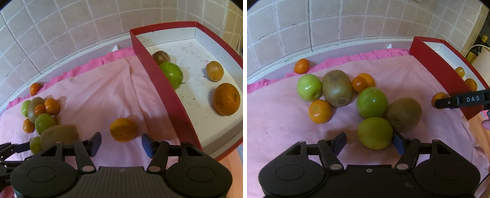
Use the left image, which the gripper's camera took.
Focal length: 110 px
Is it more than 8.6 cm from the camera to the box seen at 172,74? yes
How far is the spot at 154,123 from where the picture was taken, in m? about 0.179 m
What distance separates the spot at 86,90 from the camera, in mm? about 243 mm
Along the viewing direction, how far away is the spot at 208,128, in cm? about 15.0 cm
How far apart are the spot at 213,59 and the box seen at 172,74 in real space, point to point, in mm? about 181 mm
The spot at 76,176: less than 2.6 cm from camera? no
